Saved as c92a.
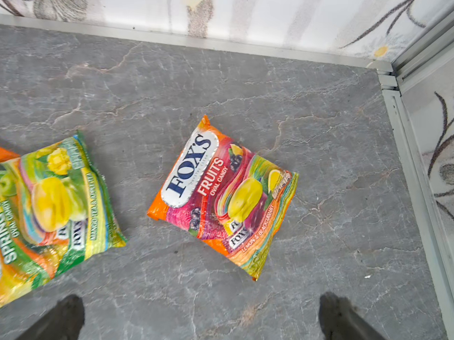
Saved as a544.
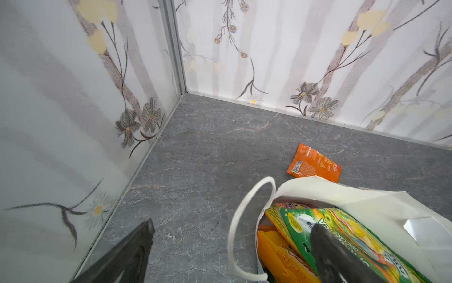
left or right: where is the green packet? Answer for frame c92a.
left
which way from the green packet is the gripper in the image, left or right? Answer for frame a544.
left
